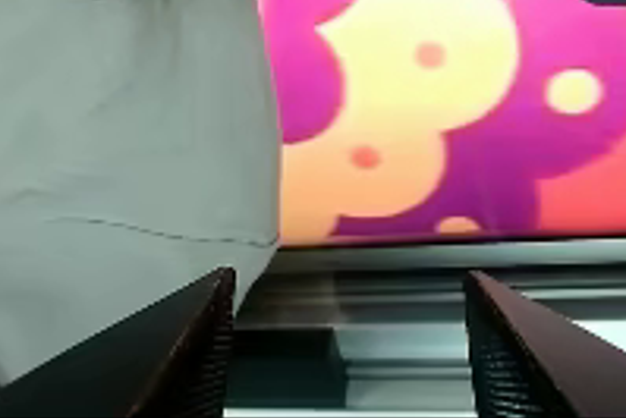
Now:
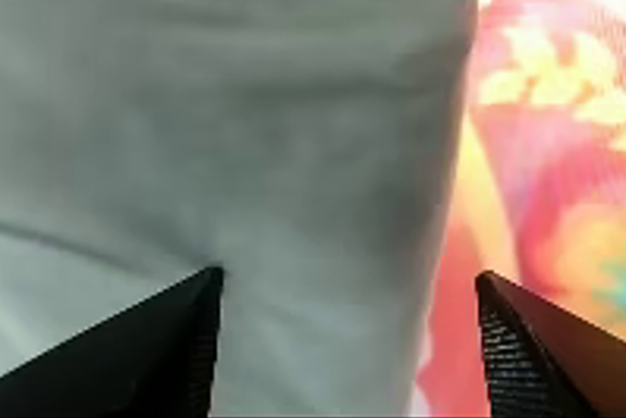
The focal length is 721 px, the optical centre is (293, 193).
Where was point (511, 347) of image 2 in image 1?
on the gripper
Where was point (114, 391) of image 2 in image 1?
on the gripper
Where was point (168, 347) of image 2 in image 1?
on the gripper
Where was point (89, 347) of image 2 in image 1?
on the gripper
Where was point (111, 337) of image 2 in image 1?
on the gripper
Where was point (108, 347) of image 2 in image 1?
on the gripper
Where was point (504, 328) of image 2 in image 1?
on the gripper
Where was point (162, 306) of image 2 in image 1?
on the gripper
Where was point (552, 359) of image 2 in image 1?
on the gripper
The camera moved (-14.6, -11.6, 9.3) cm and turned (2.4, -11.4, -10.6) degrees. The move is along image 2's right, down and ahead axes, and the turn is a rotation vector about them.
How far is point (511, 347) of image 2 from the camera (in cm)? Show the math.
In image 1: it moves with the camera, so can't triangulate
Depth: about 14.3 cm
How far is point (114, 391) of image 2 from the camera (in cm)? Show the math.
In image 1: it moves with the camera, so can't triangulate
Depth: about 10.8 cm
